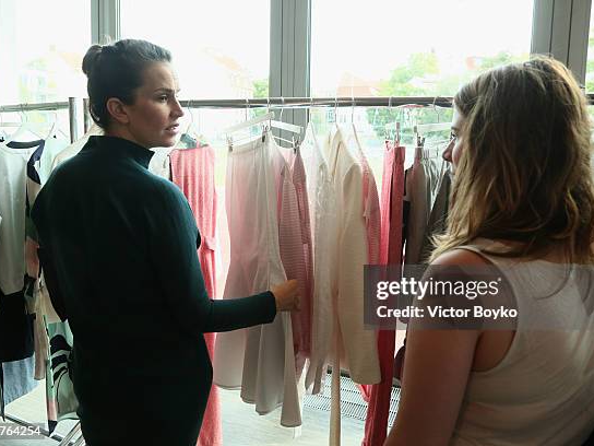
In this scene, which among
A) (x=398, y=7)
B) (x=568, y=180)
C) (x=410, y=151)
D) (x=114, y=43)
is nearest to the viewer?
(x=568, y=180)

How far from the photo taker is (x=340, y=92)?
2.60m

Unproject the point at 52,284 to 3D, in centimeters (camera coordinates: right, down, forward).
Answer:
(-72, 18, 158)

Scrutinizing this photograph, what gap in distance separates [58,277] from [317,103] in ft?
2.78

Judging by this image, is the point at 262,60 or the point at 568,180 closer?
the point at 568,180

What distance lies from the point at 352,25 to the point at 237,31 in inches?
25.5

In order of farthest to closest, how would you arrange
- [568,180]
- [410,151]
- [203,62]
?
1. [203,62]
2. [410,151]
3. [568,180]

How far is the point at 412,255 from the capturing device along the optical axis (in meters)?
1.45

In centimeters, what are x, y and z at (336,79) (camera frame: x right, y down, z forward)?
(20, -70, 261)

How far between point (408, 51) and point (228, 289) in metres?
1.49

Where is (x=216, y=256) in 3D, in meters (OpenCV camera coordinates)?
(-0.26, 0.11, 1.74)

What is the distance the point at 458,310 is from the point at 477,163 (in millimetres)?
218

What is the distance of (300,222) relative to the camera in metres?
1.49

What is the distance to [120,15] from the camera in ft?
10.5

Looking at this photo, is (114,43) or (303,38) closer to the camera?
(114,43)

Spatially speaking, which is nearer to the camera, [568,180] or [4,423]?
[568,180]

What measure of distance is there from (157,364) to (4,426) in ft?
5.62

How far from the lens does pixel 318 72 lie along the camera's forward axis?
8.66ft

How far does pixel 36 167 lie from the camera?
1968 millimetres

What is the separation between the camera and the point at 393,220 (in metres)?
1.41

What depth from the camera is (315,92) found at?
2651mm

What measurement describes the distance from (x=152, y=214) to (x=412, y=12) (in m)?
1.78

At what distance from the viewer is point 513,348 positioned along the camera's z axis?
2.35 ft
